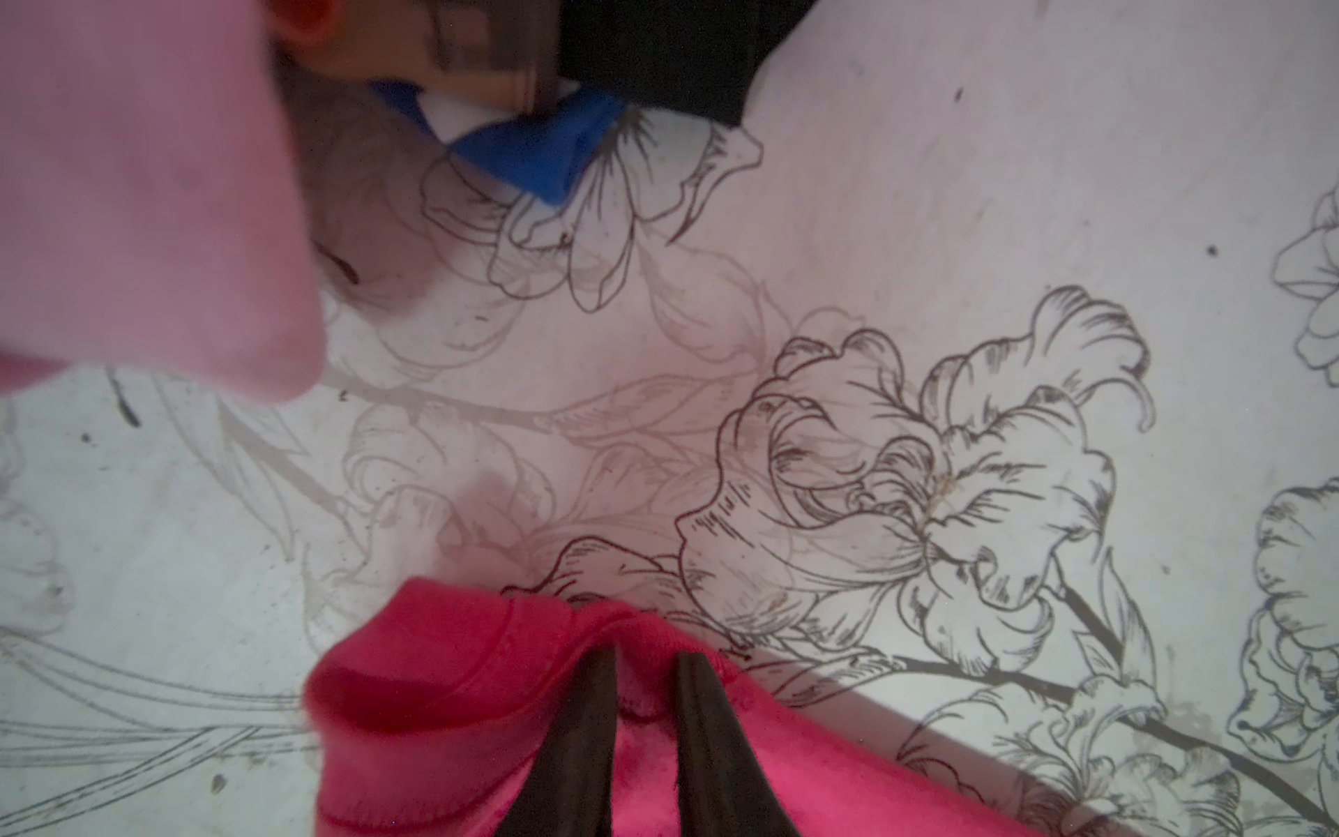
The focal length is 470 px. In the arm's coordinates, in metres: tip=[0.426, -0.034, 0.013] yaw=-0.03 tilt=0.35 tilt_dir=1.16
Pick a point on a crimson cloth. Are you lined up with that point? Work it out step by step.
Crimson cloth: pixel (453, 734)
Spot straight below the gripper: (651, 676)
Offset right in the picture ~ -0.035 m
Offset up in the picture ~ 0.004 m
Picture right, in the arm's axes = (cos(yaw), sin(yaw)) = (cos(-0.03), sin(-0.03)) = (1.000, -0.030)
Picture up, in the arm's axes = (-sin(yaw), cos(yaw)) = (0.030, 1.000)
Move = offset right * picture right + offset up * picture up = -0.035 * (1.000, -0.030) + 0.004 * (0.030, 1.000) = (-0.035, 0.005) m
New position = tip + move = (0.426, -0.034) + (-0.035, 0.005) = (0.391, -0.029) m
Length of the move = sqrt((-0.035)**2 + 0.005**2) = 0.035 m
Lined up (within 0.02 m)? 0.035 >= 0.02, so no
